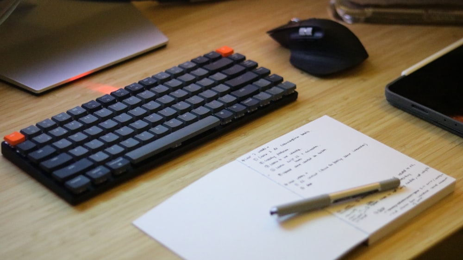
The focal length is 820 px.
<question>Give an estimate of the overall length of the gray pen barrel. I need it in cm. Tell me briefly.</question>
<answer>around 6 cm</answer>
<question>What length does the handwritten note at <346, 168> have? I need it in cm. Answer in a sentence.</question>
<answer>It comes to about 20 cm.</answer>
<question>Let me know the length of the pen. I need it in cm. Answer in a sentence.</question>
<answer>I'd put the pen at 12 cm.</answer>
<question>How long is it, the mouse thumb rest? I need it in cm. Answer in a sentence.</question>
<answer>I'd say 10 cm.</answer>
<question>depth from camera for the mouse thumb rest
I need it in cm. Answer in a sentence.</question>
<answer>I'd say 100 cm.</answer>
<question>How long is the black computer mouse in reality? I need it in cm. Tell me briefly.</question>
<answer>Probably 13 cm.</answer>
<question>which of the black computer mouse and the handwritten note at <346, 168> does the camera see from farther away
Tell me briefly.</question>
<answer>Looks like the black computer mouse.</answer>
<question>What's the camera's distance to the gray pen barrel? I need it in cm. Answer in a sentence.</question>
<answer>It's 76 cm away.</answer>
